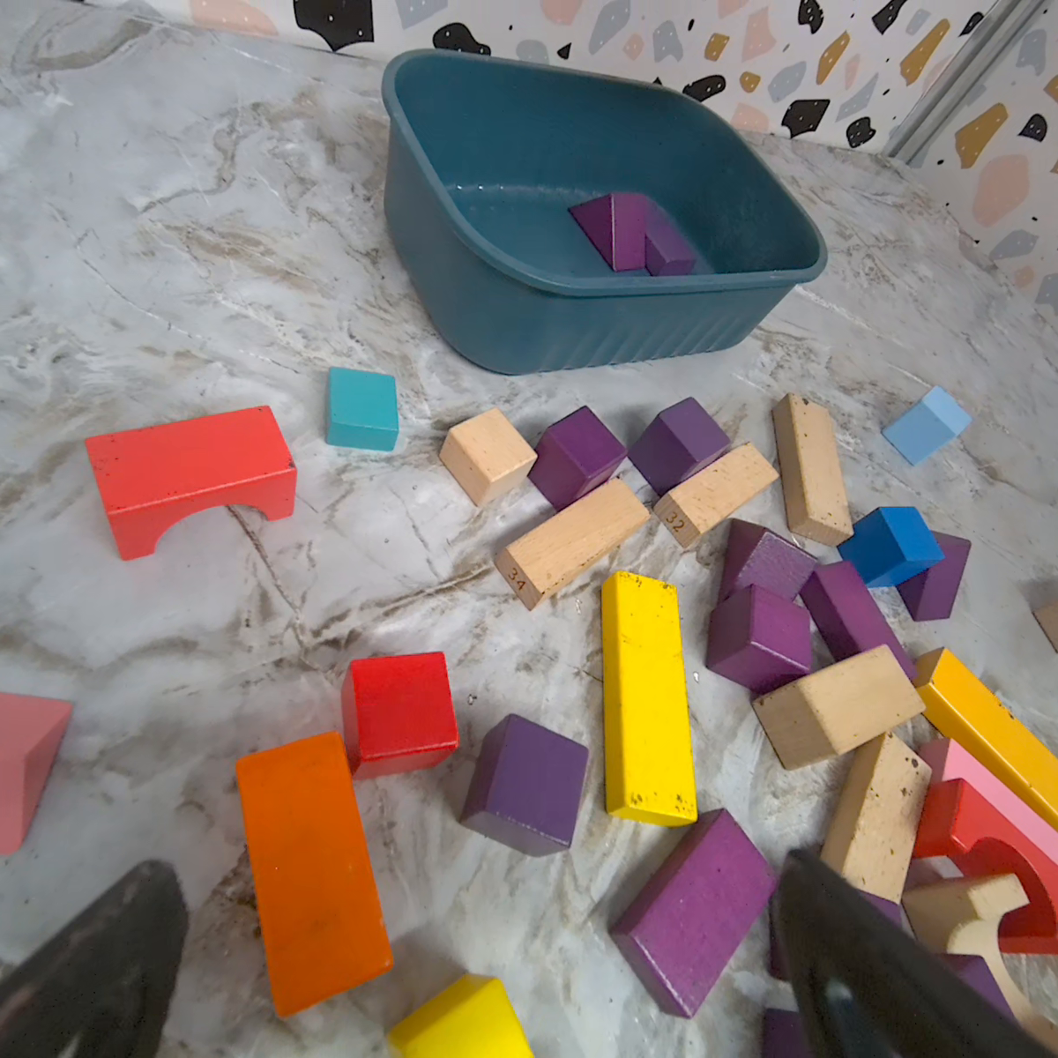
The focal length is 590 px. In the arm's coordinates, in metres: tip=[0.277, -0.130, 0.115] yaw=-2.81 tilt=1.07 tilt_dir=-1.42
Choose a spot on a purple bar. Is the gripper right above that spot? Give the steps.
Purple bar: at (681, 931)
Going straight down, the gripper lands at: (377, 912)
Error right in the image ≈ 0.095 m
Error up in the image ≈ -0.004 m
Image right, in the arm's axes = (cos(yaw), sin(yaw)) = (cos(-2.81), sin(-2.81)) = (-0.946, -0.326)
Image up, in the arm's axes = (-sin(yaw), cos(yaw)) = (0.326, -0.946)
Move = error right * image right + error up * image up = 0.095 * (-0.946, -0.326) + (-0.004) * (0.326, -0.946) = (-0.091, -0.027) m
Goal = tip + move = (0.277, -0.130) + (-0.091, -0.027) = (0.186, -0.157) m
Length of the move = sqrt((-0.091)^2 + (-0.027)^2) = 0.095 m
Lined up (within 0.02 m)? 0.095 >= 0.02, so no
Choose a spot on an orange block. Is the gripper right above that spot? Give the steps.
Orange block: at (316, 894)
Going straight down, the gripper lands at: (377, 912)
Error right in the image ≈ -0.021 m
Error up in the image ≈ 0.002 m
Image right, in the arm's axes = (cos(yaw), sin(yaw)) = (cos(-2.81), sin(-2.81)) = (-0.946, -0.326)
Image up, in the arm's axes = (-sin(yaw), cos(yaw)) = (0.326, -0.946)
Move = error right * image right + error up * image up = -0.021 * (-0.946, -0.326) + 0.002 * (0.326, -0.946) = (0.021, 0.005) m
Goal = tip + move = (0.277, -0.130) + (0.021, 0.005) = (0.298, -0.125) m
Length of the move = sqrt(0.021^2 + 0.005^2) = 0.022 m
Lined up (within 0.02 m)? 0.022 >= 0.02, so no
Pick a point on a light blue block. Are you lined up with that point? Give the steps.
Light blue block: at (358, 391)
Going straight down, the gripper lands at: (377, 912)
Error right in the image ≈ -0.028 m
Error up in the image ≈ 0.171 m
Image right, in the arm's axes = (cos(yaw), sin(yaw)) = (cos(-2.81), sin(-2.81)) = (-0.946, -0.326)
Image up, in the arm's axes = (-sin(yaw), cos(yaw)) = (0.326, -0.946)
Move = error right * image right + error up * image up = -0.028 * (-0.946, -0.326) + 0.171 * (0.326, -0.946) = (0.082, -0.153) m
Goal = tip + move = (0.277, -0.130) + (0.082, -0.153) = (0.359, -0.283) m
Length of the move = sqrt(0.082^2 + (-0.153)^2) = 0.174 m
Lined up (within 0.02 m)? 0.174 >= 0.02, so no
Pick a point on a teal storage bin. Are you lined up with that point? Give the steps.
Teal storage bin: at (517, 141)
Going straight down, the gripper lands at: (377, 912)
Error right in the image ≈ 0.041 m
Error up in the image ≈ 0.371 m
Image right, in the arm's axes = (cos(yaw), sin(yaw)) = (cos(-2.81), sin(-2.81)) = (-0.946, -0.326)
Image up, in the arm's axes = (-sin(yaw), cos(yaw)) = (0.326, -0.946)
Move = error right * image right + error up * image up = 0.041 * (-0.946, -0.326) + 0.371 * (0.326, -0.946) = (0.082, -0.364) m
Goal = tip + move = (0.277, -0.130) + (0.082, -0.364) = (0.359, -0.494) m
Length of the move = sqrt(0.082^2 + (-0.364)^2) = 0.373 m
Lined up (within 0.02 m)? 0.373 >= 0.02, so no
